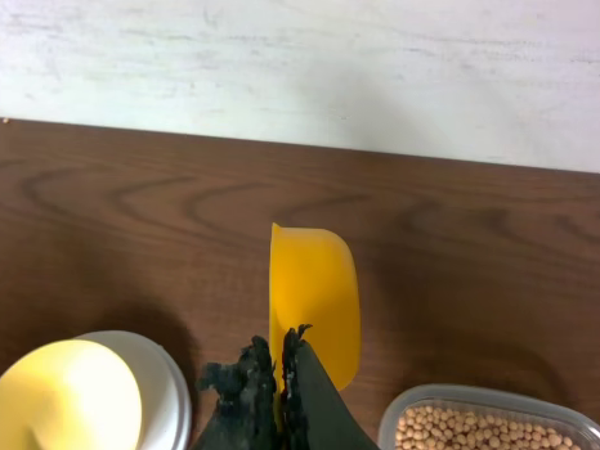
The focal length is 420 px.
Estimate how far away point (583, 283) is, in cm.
41.5
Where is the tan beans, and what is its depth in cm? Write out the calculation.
Position in the image: (488, 436)
Edge pixels: (395, 434), (564, 434)
Size in pixels = 564 - 395 = 169 px
Physical size ≈ 12.3 cm
Depth = focal length * physical size / size in pixels = 420 * 12.3 / 169 = 30.6 cm
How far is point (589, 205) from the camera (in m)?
0.461
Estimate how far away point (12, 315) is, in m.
0.418
